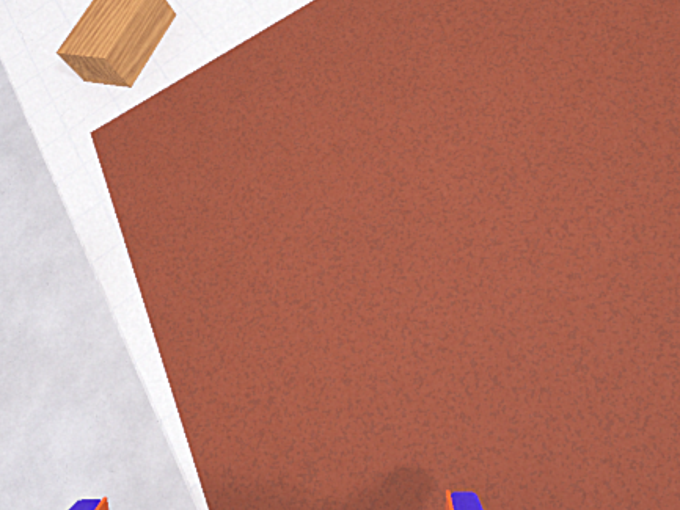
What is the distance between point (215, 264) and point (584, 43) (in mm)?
150

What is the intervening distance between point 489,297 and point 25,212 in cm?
156.8

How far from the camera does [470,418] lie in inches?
6.39

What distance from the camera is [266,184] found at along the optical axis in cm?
22.3

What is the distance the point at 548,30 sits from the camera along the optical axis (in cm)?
21.4

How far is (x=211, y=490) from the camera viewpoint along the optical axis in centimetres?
17.7

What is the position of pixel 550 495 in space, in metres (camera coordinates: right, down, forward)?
(0.053, 0.060, 0.148)

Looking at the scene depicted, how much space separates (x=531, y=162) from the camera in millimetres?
192

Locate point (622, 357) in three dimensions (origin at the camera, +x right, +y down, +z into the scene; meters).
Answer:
(0.075, 0.027, 0.157)

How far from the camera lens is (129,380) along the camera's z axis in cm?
120.4

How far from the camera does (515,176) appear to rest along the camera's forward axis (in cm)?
19.1

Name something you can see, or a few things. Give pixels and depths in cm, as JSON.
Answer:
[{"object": "block", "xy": [118, 33], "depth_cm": 26.3}]

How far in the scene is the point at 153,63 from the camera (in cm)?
27.6
